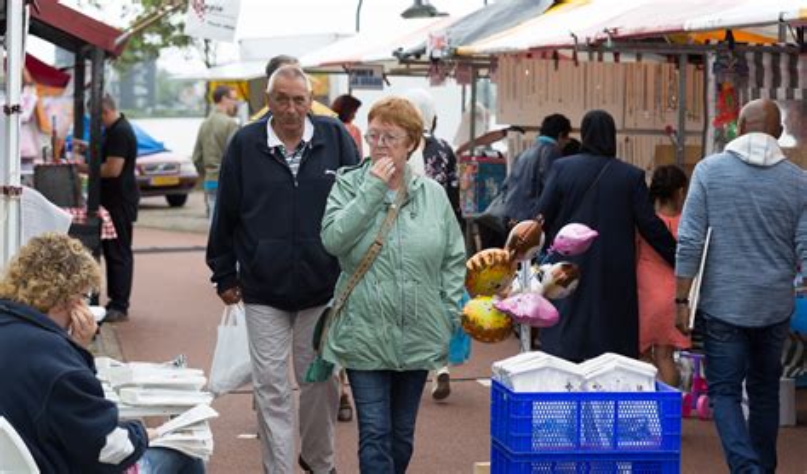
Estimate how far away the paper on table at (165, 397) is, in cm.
554.7
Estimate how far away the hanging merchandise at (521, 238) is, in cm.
689.8
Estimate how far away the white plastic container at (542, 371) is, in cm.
584.8
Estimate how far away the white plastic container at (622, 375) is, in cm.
588.3
